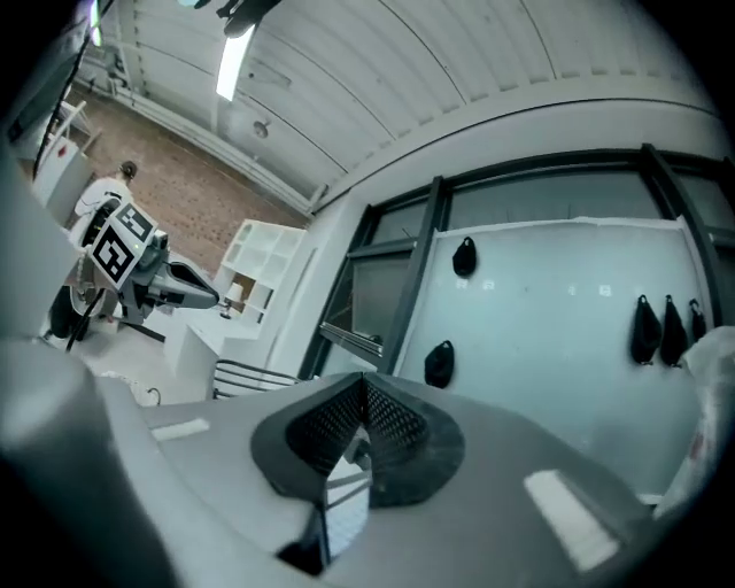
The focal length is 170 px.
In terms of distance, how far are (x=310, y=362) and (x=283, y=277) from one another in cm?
86.7

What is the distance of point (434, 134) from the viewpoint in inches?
42.45

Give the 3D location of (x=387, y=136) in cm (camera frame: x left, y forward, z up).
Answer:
(-24.3, 139.3, 139.9)

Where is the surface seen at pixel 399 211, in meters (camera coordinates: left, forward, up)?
(-0.401, 1.824, 0.759)

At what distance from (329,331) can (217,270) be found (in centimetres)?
172.5

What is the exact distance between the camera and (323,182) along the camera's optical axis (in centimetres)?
226.7

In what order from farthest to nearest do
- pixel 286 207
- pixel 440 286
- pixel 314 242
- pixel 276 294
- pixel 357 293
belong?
pixel 286 207 > pixel 314 242 > pixel 357 293 > pixel 276 294 > pixel 440 286

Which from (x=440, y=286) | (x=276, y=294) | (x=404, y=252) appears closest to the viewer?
(x=440, y=286)

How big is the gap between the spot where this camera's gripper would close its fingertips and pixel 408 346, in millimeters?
996

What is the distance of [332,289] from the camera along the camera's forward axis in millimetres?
1734

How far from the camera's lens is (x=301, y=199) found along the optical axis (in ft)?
7.106

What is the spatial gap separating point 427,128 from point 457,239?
1004 mm

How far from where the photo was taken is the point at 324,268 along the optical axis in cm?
169.7

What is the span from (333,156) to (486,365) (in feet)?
7.795

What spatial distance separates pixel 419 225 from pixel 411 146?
0.703m

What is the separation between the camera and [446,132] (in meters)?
1.002

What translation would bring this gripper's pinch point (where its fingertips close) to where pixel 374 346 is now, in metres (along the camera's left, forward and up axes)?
(-0.087, 0.978, -0.369)

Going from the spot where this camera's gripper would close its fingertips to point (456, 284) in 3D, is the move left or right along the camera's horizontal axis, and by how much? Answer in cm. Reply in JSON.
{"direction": "right", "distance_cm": 56.2}

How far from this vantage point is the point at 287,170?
218.7 centimetres

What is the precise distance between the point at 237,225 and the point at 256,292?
1130 mm

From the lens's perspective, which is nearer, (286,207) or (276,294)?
(276,294)

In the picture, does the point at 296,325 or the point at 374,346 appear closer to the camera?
the point at 374,346

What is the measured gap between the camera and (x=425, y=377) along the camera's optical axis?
829 millimetres

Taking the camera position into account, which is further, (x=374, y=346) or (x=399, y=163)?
(x=399, y=163)

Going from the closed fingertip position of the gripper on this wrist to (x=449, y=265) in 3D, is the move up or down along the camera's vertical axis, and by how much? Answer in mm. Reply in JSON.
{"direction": "up", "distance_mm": 149}

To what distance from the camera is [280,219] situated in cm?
238.3

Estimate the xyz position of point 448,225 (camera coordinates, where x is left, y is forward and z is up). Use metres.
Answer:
(-0.679, 1.265, 0.437)
